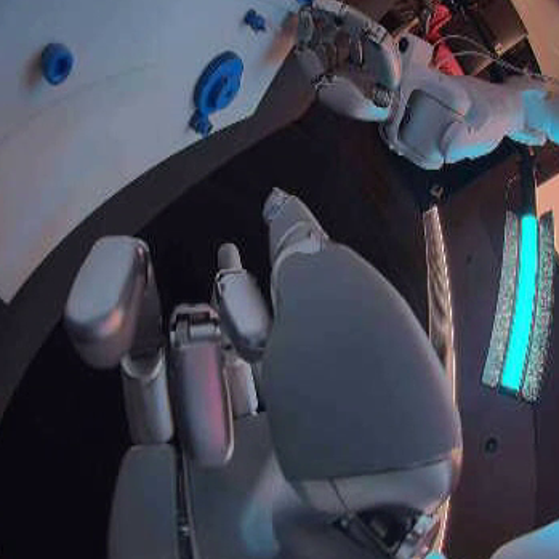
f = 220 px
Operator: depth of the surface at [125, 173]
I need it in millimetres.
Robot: The camera is 170 mm from the surface at [125, 173].
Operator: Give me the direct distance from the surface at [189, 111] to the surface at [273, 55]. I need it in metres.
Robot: It's about 0.136 m.
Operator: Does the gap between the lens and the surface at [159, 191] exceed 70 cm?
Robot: No
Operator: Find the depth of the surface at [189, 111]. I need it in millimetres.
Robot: 192 mm, roughly.
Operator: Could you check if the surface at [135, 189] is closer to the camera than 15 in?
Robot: Yes
